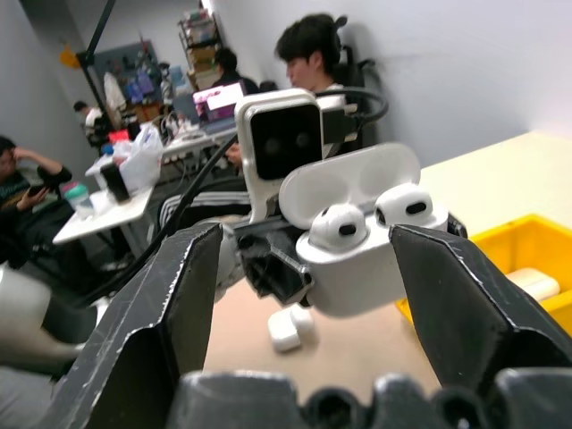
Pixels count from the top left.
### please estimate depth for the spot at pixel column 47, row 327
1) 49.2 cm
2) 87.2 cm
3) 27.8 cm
3)

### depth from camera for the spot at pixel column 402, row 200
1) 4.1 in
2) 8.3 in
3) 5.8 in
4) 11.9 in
3)

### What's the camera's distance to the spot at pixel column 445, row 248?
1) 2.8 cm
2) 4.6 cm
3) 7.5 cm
3)

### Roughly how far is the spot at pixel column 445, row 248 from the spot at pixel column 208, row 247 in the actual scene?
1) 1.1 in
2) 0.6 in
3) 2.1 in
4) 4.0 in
3)

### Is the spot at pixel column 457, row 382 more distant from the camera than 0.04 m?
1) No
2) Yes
2)

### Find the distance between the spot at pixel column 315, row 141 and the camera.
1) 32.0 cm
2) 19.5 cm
2)

